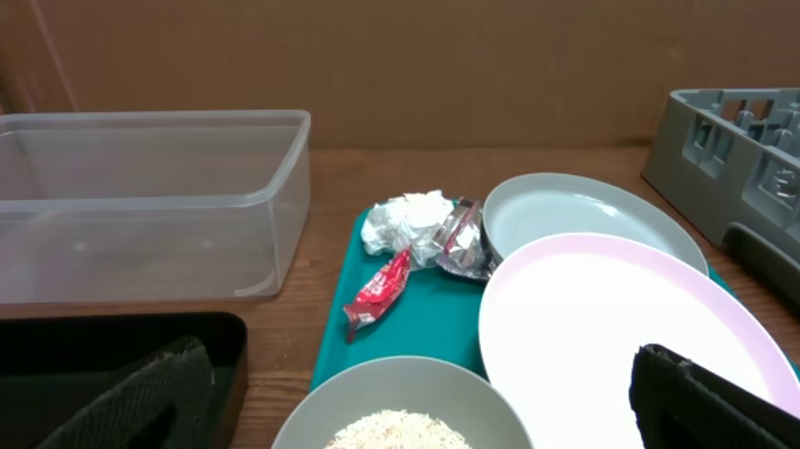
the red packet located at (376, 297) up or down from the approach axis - Down
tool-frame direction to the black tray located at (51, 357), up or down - Down
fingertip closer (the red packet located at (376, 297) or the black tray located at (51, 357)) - The red packet
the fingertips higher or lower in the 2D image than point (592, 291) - Lower
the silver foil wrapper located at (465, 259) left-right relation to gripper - Right
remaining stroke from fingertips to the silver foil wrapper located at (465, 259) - 22.4 cm
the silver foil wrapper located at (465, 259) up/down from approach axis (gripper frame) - Down 12.0 cm
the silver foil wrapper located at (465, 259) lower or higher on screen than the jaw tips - Higher
